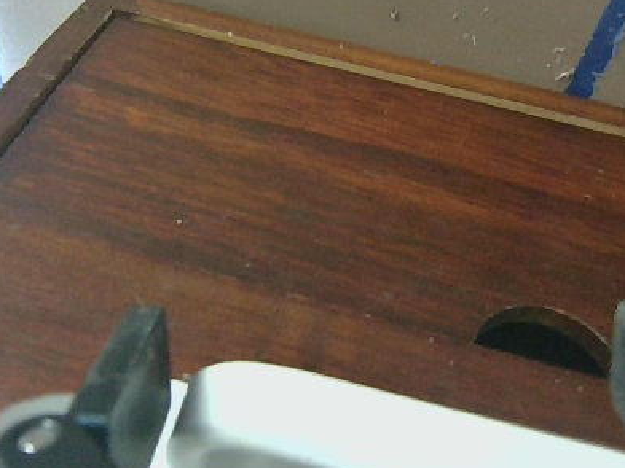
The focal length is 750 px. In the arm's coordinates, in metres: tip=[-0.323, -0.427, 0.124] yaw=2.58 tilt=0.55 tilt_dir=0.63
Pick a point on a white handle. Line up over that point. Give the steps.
White handle: pixel (404, 438)
Where the gripper would land: (391, 312)
Gap right in the image ≈ 0.007 m
Gap up in the image ≈ -0.005 m
Image right, in the arm's axes = (cos(yaw), sin(yaw)) = (cos(2.58), sin(2.58)) = (-0.846, 0.533)
Image up, in the arm's axes = (-sin(yaw), cos(yaw)) = (-0.533, -0.846)
Move = gap right × image right + gap up × image up = 0.007 × (-0.846, 0.533) + (-0.005) × (-0.533, -0.846) = (-0.003, 0.008) m
Target = tip + move = (-0.323, -0.427) + (-0.003, 0.008) = (-0.326, -0.419) m
Distance to move = √((-0.003)² + 0.008²) = 0.009 m
Already lined up (within 0.02 m)? 0.009 < 0.02, so yes
